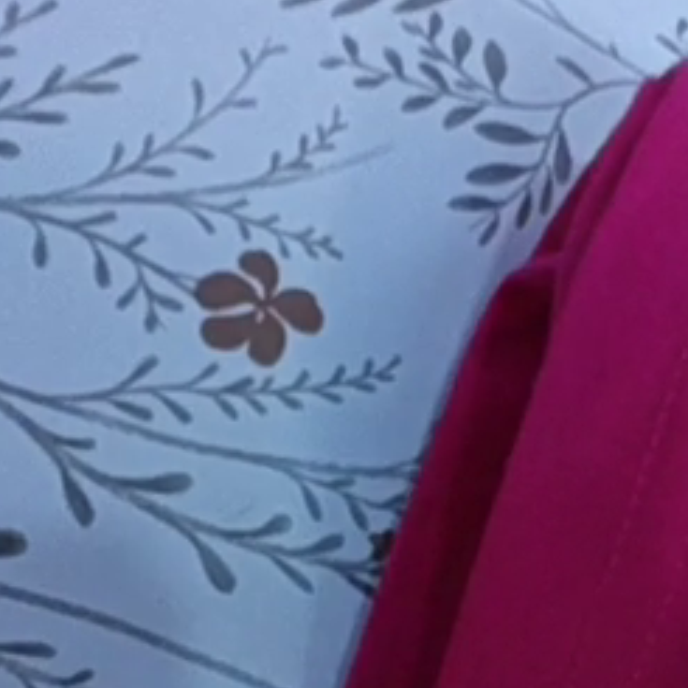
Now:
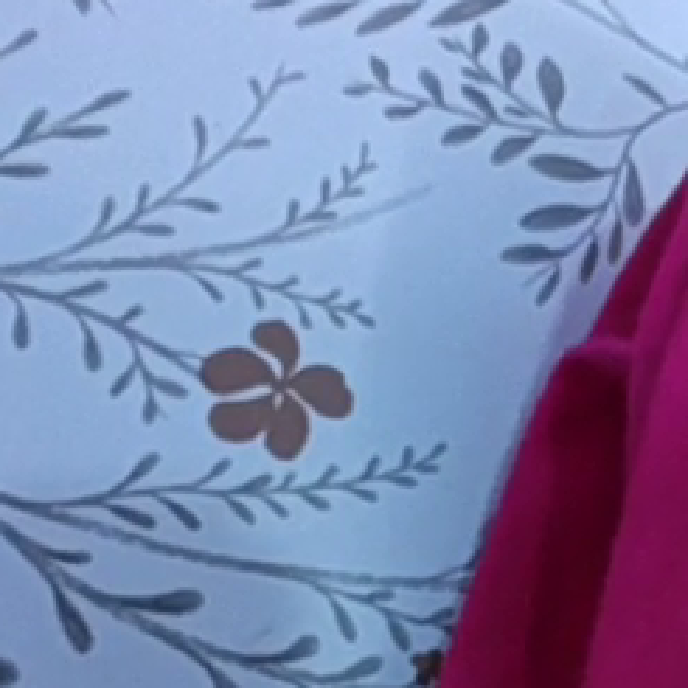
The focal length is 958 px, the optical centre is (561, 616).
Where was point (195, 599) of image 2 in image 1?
[185, 481]
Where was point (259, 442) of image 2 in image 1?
[244, 351]
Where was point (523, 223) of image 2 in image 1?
[469, 178]
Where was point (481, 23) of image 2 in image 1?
[437, 11]
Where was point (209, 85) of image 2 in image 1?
[206, 53]
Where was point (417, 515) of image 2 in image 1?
[375, 416]
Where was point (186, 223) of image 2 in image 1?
[185, 167]
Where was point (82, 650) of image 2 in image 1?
[84, 523]
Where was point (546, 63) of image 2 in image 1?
[491, 45]
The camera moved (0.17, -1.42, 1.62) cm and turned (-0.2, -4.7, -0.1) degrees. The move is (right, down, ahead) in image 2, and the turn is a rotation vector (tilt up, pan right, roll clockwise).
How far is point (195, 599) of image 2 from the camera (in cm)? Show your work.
Match in image 1: (185, 481)
Lens distortion: too large to triangulate
Estimated depth: about 9.0 cm
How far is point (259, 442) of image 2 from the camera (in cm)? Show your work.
Match in image 1: (244, 351)
Lens distortion: too large to triangulate
Estimated depth: about 9.2 cm
